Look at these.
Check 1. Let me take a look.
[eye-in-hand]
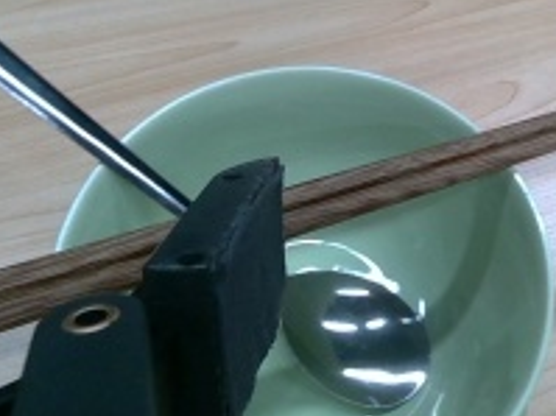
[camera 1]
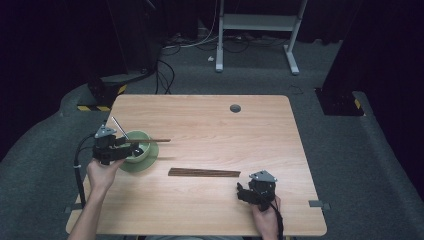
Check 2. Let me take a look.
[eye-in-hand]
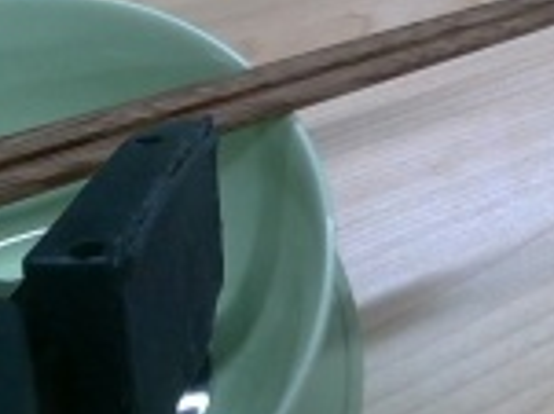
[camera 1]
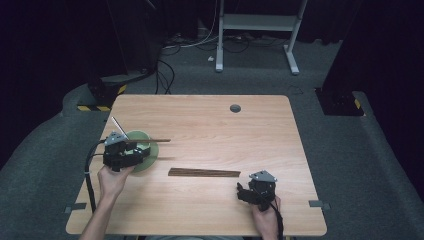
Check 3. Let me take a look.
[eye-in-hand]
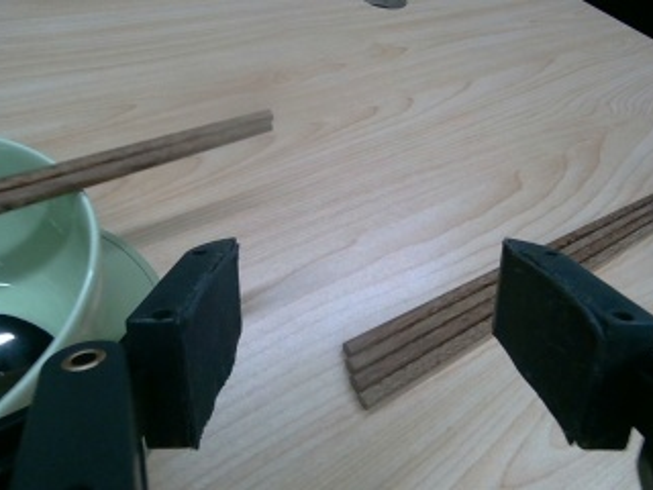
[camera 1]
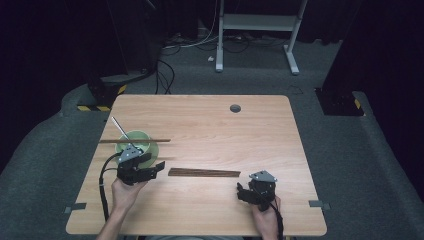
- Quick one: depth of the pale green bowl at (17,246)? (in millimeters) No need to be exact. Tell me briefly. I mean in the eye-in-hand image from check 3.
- Depth: 171 millimeters.
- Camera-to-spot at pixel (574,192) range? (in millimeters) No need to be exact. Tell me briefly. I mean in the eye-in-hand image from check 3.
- I'd estimate 292 millimeters.
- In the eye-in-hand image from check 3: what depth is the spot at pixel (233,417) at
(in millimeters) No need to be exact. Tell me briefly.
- Roughly 173 millimeters from the viewpoint.
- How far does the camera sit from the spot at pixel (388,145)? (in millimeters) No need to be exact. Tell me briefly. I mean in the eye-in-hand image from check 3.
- Maybe 294 millimeters.
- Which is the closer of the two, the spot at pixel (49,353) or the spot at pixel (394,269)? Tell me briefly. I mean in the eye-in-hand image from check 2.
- The spot at pixel (49,353) is the nearer one.
